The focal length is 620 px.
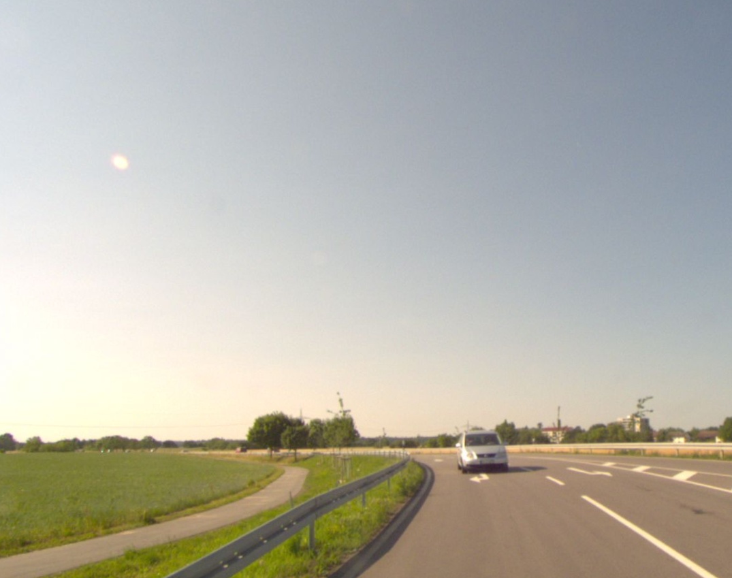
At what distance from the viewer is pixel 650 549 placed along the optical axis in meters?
7.33

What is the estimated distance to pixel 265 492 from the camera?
43.9 m

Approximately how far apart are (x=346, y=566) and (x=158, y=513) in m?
22.3

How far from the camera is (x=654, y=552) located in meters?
7.10

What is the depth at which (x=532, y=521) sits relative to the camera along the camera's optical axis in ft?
33.9

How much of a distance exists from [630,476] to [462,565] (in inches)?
514

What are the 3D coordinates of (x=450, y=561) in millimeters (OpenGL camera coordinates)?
(1081, -3501, -7643)

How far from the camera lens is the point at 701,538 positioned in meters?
7.72

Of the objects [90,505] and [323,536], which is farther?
[90,505]

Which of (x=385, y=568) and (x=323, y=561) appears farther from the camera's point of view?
(x=323, y=561)

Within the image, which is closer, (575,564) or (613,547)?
(575,564)

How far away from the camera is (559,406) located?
56685mm

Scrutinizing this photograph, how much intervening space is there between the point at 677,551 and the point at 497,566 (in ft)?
8.11

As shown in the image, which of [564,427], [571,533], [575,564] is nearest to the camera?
[575,564]

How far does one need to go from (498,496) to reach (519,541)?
6.11 meters

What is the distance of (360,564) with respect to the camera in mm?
7869

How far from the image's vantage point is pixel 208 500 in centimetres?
3487

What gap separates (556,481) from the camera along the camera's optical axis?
17647mm

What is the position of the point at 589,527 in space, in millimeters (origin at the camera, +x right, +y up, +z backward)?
(3678, -3826, -9269)

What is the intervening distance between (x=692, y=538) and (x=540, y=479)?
10989mm

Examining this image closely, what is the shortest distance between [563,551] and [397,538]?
3.03 metres

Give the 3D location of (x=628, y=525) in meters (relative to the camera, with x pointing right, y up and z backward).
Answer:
(4.39, -3.82, -9.25)

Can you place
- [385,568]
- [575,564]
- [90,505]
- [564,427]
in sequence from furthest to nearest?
1. [564,427]
2. [90,505]
3. [385,568]
4. [575,564]
